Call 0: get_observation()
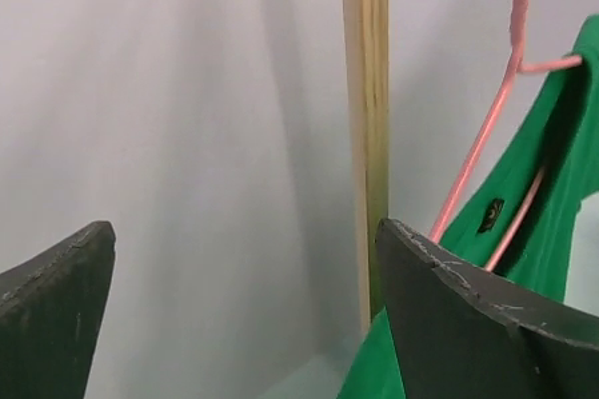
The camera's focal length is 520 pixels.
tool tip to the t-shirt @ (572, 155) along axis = 122 mm.
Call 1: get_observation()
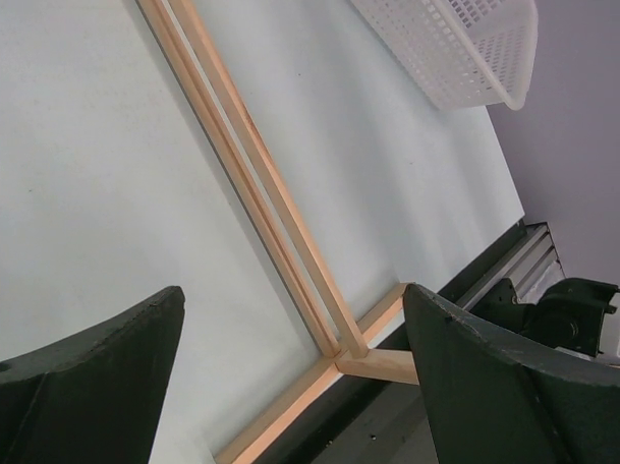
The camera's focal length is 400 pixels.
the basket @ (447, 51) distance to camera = 473 mm.
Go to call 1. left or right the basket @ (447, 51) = Right.
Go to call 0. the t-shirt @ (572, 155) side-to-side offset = 195 mm right.
